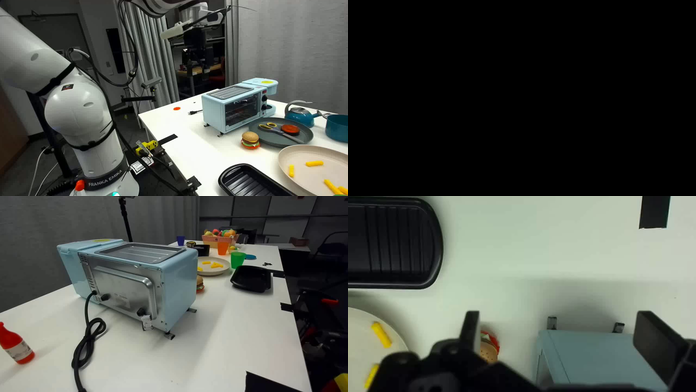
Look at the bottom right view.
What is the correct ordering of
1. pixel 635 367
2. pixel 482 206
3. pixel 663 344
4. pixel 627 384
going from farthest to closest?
pixel 482 206 → pixel 635 367 → pixel 627 384 → pixel 663 344

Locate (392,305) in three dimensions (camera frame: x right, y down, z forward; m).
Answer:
(-0.242, 0.023, 0.522)

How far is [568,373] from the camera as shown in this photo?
410 millimetres

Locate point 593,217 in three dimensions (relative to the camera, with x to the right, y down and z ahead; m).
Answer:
(0.123, -0.134, 0.510)

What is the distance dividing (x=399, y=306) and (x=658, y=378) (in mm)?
440

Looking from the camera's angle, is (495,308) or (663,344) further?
(495,308)

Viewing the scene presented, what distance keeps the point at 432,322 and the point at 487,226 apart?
21.0 cm

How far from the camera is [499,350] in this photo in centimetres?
56.2

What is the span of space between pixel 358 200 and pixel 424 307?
0.701ft

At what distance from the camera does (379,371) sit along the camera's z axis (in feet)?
0.328

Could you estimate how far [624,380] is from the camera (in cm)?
40.4

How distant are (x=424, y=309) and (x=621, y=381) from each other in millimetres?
354

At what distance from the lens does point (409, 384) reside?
9.5 cm

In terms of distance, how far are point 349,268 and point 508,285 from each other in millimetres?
286

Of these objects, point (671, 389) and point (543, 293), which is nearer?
point (671, 389)

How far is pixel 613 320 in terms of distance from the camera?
22.92 inches

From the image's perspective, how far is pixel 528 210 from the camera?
493mm

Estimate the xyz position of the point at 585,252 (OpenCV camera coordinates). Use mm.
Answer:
(115, -75, 530)

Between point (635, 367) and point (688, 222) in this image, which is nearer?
point (635, 367)

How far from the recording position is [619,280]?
1.822ft

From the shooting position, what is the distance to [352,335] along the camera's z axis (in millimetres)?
528

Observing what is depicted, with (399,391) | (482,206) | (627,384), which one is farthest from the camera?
(482,206)

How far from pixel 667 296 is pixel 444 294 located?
0.427 metres
